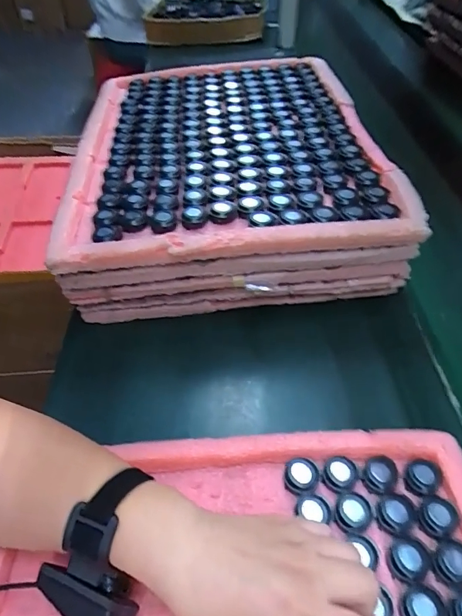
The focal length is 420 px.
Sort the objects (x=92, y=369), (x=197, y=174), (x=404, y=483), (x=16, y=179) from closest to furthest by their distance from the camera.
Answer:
(x=404, y=483) < (x=197, y=174) < (x=92, y=369) < (x=16, y=179)

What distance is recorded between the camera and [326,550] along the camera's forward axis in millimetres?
263

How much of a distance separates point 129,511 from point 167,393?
0.962ft

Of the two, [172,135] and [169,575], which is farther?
[172,135]

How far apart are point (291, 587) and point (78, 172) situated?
481mm

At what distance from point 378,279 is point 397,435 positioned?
18.1cm

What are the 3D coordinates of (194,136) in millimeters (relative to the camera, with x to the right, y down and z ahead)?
(-48, -230, 568)

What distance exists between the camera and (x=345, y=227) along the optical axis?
1.344 ft

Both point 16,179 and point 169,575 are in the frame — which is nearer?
point 169,575

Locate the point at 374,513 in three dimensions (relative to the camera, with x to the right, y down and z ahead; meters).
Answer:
(0.112, 0.160, 0.330)

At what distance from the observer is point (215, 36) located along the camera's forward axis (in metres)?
1.385

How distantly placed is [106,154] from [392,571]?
0.538 m

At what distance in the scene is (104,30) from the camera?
217.5 cm

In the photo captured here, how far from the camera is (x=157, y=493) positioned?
28.0 centimetres

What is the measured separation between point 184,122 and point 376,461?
0.492 m

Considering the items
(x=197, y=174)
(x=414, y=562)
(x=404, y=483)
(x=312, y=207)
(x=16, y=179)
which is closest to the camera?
(x=414, y=562)

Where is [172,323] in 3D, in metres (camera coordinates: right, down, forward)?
(-0.071, 0.019, 0.512)

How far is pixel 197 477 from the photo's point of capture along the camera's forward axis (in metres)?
0.359

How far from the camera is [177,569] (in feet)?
0.822

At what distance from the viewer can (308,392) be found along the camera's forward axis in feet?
1.712

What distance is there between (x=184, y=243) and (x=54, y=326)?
0.424 metres

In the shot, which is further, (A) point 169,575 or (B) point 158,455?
(B) point 158,455

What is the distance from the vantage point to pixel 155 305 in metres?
0.481
